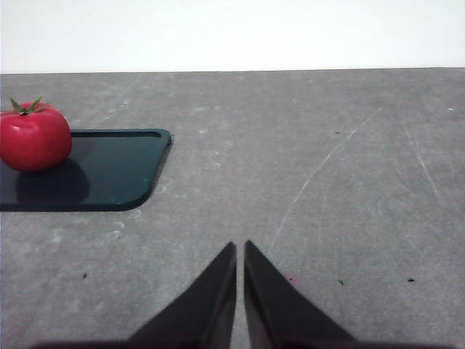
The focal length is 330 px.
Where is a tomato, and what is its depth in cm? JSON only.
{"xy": [36, 142], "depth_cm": 33.6}
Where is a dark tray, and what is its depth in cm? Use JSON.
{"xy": [107, 174], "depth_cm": 36.4}
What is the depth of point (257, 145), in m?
0.418
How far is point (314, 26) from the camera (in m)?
0.635
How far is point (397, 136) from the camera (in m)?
0.431
